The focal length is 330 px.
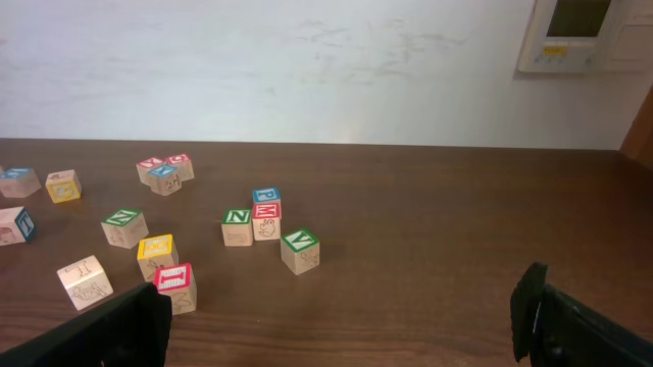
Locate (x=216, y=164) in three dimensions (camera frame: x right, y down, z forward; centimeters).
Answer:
(-17.7, -3.0, 55.0)

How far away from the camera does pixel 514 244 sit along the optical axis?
0.386 m

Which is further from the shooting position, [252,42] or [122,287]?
[252,42]

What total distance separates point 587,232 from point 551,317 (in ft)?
1.409

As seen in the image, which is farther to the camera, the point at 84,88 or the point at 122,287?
the point at 84,88

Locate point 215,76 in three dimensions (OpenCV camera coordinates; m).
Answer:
(-0.186, -0.182, 0.569)

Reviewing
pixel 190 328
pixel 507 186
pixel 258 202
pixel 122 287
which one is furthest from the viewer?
pixel 507 186

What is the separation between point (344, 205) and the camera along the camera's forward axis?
0.449 m

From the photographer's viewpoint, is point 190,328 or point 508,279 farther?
point 508,279

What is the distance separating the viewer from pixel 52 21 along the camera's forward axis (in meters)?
0.522

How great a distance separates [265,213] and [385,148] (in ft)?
1.055

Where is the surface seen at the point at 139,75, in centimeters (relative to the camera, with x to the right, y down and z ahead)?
(-31.8, -18.4, 56.6)

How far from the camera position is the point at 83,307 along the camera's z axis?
291 mm

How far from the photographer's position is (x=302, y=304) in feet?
0.993

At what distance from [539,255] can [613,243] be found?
0.108 m

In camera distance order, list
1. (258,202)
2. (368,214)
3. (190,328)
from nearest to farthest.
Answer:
1. (190,328)
2. (258,202)
3. (368,214)

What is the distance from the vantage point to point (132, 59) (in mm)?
552

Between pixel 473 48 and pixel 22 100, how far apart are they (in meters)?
0.794

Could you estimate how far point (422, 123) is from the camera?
61.8 cm

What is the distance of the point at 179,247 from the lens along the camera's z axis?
1.211 feet

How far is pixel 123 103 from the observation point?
59.0 cm

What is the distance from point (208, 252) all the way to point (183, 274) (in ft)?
0.239

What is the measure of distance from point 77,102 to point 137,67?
5.46 inches
